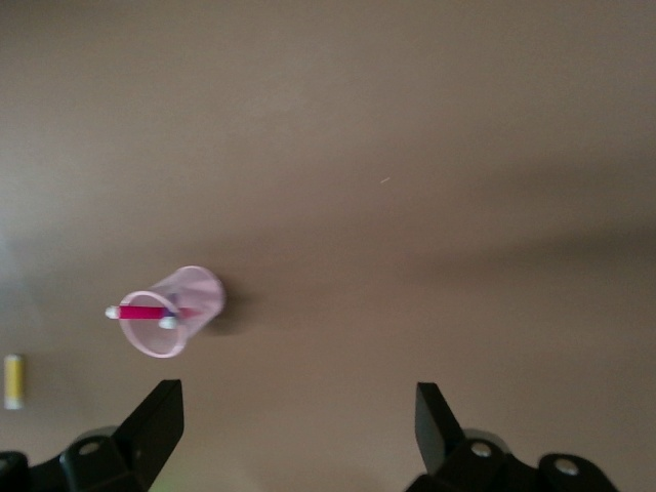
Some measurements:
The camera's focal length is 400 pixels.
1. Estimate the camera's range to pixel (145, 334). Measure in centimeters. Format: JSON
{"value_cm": 52.4}
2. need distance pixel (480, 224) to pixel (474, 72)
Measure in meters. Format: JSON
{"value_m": 0.155}
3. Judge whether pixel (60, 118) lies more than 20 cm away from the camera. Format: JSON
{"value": true}
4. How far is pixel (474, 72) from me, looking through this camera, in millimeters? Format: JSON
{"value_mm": 385}
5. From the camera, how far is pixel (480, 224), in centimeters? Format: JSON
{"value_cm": 42.9}
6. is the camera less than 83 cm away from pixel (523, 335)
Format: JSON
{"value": true}
